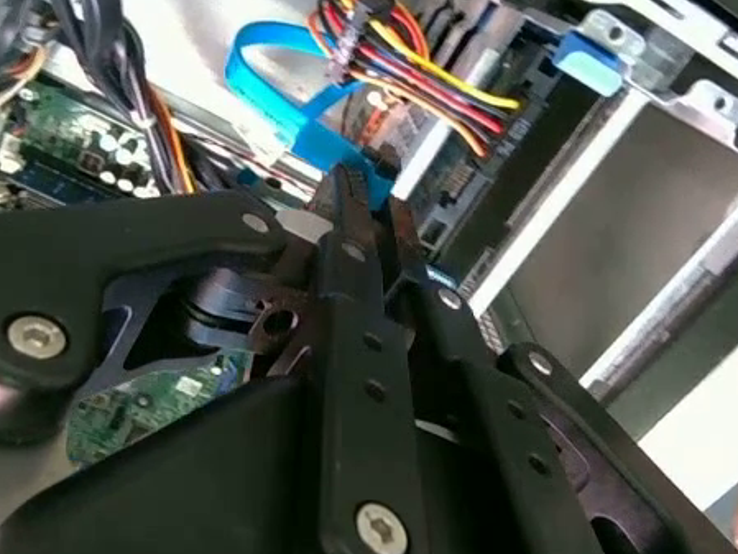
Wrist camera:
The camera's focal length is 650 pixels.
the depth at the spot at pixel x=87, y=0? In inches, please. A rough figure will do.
Maybe 7 inches.
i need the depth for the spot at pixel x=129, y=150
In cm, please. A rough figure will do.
31 centimetres or so.
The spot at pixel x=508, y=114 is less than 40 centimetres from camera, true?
Yes.
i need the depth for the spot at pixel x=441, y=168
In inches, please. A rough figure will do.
It's roughly 8 inches from the lens.
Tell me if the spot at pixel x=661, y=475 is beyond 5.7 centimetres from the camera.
Yes.
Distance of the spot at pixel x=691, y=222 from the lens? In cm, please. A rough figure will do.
Maybe 22 centimetres.
